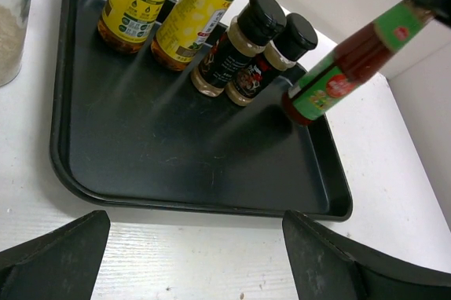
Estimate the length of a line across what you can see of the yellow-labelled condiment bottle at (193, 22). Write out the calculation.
Physical span ≈ 3.9 cm
Endpoints: (173, 9), (209, 33)
Span in the image = √((209 - 173)² + (33 - 9)²) = 43 px
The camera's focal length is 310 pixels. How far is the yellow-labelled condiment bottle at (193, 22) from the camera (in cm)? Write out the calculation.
Distance = focal length · physical span / span in the image = 310 · 3.9 / 43 = 28.1 cm
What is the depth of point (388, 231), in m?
0.46
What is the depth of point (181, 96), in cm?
31.2
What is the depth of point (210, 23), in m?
0.27
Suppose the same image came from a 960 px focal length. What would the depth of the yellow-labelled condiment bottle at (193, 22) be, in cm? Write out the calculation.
Distance = focal length · physical span / span in the image = 960 · 3.9 / 43 = 87.1 cm
